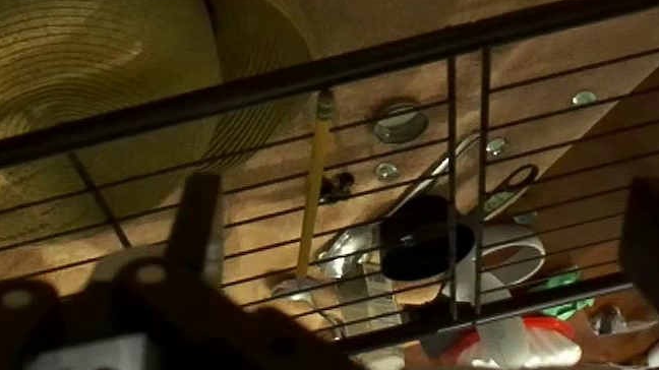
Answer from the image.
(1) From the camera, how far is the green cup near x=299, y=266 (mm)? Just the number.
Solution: green cup not visible
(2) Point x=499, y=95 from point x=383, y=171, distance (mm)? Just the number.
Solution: 116
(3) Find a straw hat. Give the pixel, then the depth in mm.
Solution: x=61, y=37, 335 millimeters
